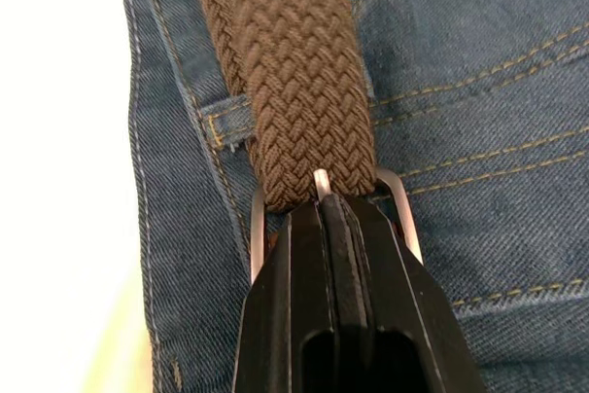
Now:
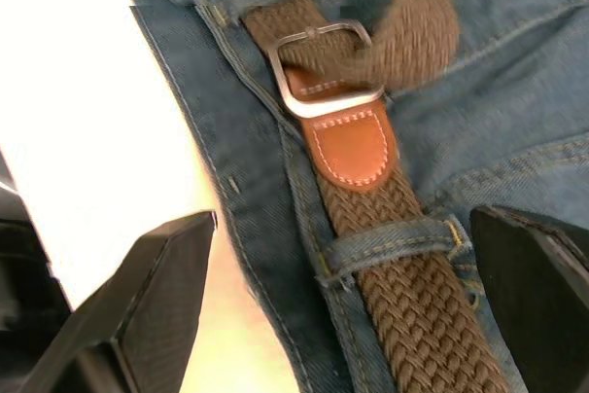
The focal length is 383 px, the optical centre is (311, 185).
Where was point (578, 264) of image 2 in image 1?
on the gripper
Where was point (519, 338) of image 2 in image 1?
on the gripper
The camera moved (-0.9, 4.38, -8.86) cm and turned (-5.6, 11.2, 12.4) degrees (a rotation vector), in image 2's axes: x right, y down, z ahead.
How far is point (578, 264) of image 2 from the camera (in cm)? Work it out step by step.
Same point in image 1: it moves with the camera, so can't triangulate
Estimated depth ≈ 6.4 cm
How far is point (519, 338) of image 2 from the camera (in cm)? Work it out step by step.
Same point in image 1: it moves with the camera, so can't triangulate
Estimated depth ≈ 7.7 cm
